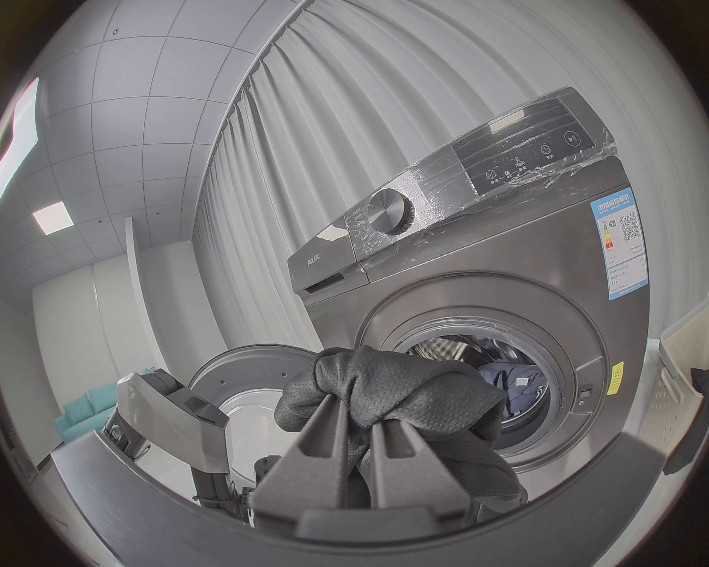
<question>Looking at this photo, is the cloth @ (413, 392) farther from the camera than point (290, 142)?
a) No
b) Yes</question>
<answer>a</answer>
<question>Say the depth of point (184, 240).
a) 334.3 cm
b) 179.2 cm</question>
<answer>a</answer>
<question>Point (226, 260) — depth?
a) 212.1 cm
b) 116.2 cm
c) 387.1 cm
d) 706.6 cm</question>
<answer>a</answer>
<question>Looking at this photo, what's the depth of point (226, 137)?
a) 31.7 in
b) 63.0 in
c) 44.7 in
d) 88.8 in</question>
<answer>b</answer>
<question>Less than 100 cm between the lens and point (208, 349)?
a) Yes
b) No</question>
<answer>b</answer>
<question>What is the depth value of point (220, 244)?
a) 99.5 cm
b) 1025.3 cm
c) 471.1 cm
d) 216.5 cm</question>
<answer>d</answer>
